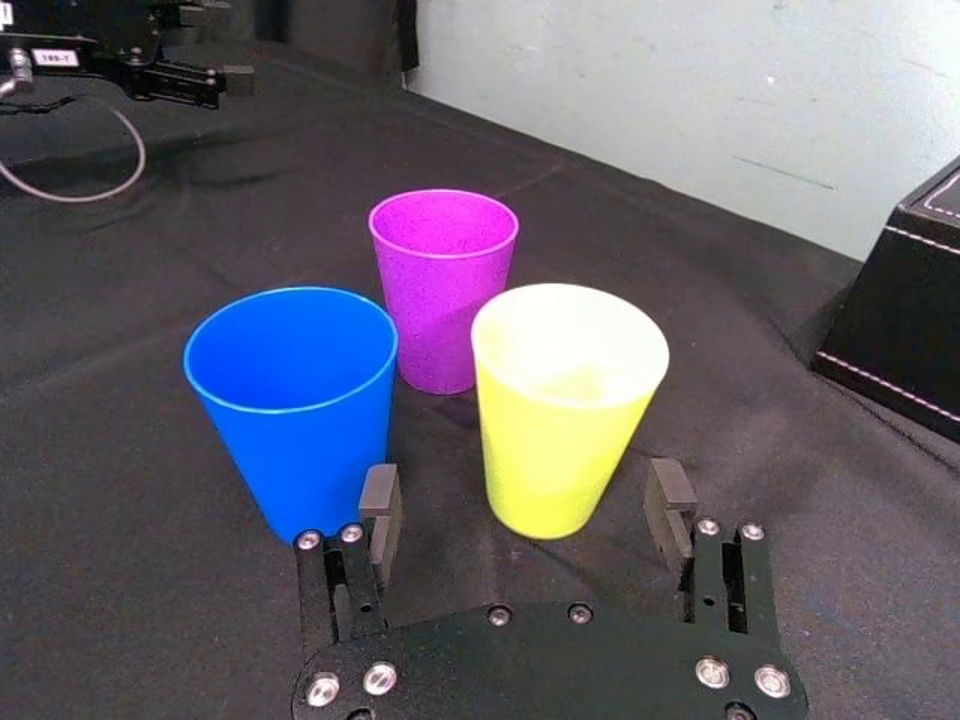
[request] Width of the yellow-green cup @ column 572, row 359 please. In centimeters, please. Use a full sentence.
[reply] A grasp on the yellow-green cup @ column 572, row 359 requires a jaw opening of about 5.5 cm.
[request] please estimate depth for the purple cup @ column 441, row 240
In centimeters, please. Use a full sentence.
[reply] The range from the camera to the purple cup @ column 441, row 240 is 28.8 cm.
[request] Sanity check: how long is the yellow-green cup @ column 572, row 359 really, in centimeters? Use a full sentence.
[reply] The length of the yellow-green cup @ column 572, row 359 is about 8.8 cm.
[request] Give me the range from the camera to the yellow-green cup @ column 572, row 359. In centimeters, please. Use a full sentence.
[reply] The camera is separated from the yellow-green cup @ column 572, row 359 by 22.7 cm.
